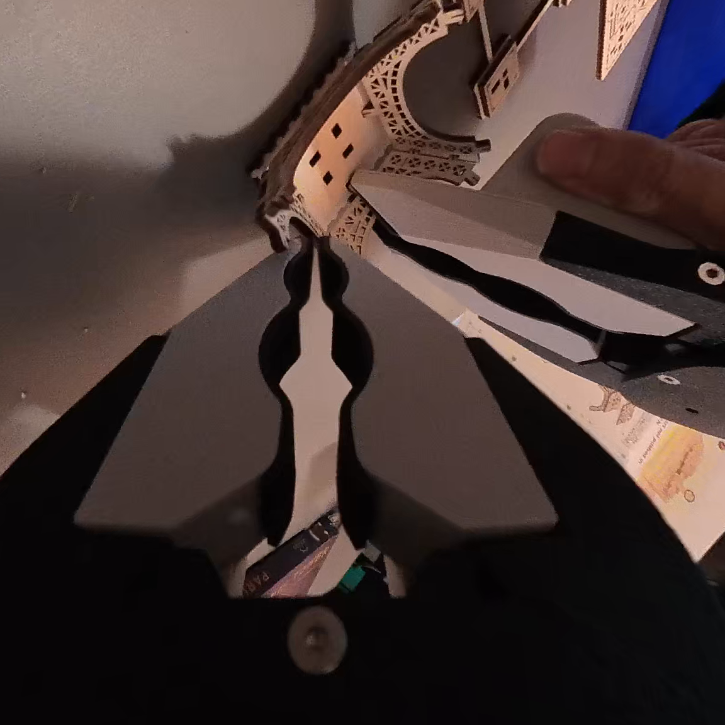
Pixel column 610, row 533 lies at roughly 0.070 metres from the camera.
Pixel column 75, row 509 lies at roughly 0.066 metres from the camera.
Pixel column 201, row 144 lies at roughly 0.122 metres from the camera.
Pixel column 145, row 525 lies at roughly 0.065 metres from the camera.
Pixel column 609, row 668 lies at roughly 0.055 metres from the camera.
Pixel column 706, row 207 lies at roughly 0.138 metres from the camera.
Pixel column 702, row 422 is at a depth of 0.196 metres.
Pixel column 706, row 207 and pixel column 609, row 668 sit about 0.128 metres from each other.
